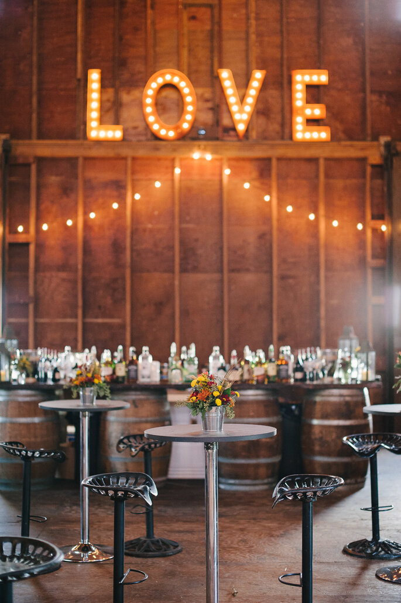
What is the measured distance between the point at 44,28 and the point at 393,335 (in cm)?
643

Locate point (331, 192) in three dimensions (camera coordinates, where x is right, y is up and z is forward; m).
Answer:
(1.80, 1.51, 8.93)

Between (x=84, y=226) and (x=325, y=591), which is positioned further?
(x=84, y=226)

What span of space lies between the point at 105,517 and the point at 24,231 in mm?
4902

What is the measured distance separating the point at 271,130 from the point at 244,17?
163cm

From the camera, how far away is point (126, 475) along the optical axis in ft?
11.3

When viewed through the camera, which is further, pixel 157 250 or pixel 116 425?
pixel 157 250

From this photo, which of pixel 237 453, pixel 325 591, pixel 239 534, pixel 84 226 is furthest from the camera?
pixel 84 226

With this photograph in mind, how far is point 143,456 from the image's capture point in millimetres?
5906

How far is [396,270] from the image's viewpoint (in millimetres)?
8734

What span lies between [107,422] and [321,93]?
5.63m

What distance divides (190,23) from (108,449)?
611 cm

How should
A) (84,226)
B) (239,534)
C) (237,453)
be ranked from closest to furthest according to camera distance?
(239,534)
(237,453)
(84,226)

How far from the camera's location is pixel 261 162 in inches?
351

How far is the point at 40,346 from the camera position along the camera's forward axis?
873 centimetres

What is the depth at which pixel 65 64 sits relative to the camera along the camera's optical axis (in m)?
9.02

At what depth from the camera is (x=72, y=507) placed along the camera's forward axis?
5301 millimetres

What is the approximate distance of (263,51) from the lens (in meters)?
9.05

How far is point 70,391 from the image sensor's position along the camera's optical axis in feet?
21.2

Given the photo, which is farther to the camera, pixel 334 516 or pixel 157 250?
pixel 157 250

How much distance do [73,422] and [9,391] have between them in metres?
0.83

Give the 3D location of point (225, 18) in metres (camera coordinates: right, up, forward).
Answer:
(0.35, 3.94, 9.02)

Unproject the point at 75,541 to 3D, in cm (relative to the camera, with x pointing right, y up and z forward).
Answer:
(-84, -163, 438)
